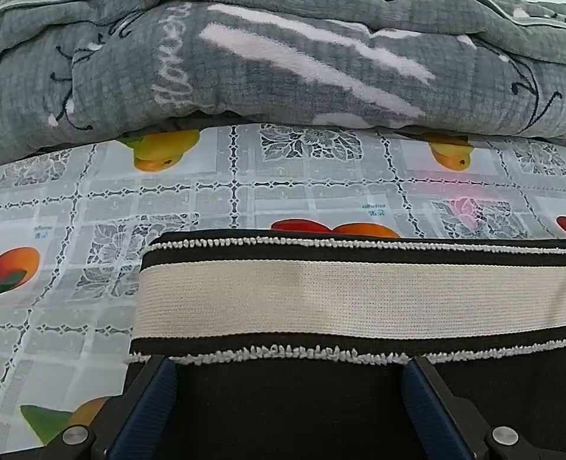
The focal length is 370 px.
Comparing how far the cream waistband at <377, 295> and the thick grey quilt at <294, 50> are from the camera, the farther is the thick grey quilt.
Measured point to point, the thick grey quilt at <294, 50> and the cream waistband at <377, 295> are 19.7 centimetres apart.
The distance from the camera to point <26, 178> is 26.0 centimetres.
